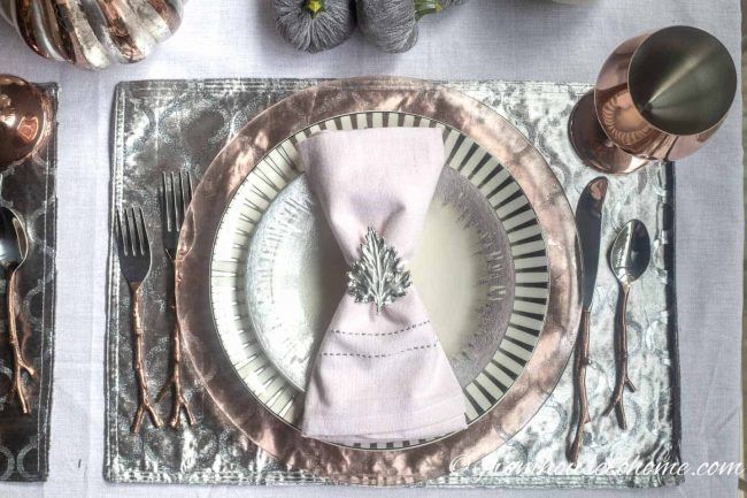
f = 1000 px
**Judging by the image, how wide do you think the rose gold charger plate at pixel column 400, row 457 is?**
Just about 33.1 cm.

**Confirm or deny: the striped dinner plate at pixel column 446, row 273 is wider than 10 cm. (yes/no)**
yes

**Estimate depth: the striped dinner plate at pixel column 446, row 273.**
Around 81.9 cm.

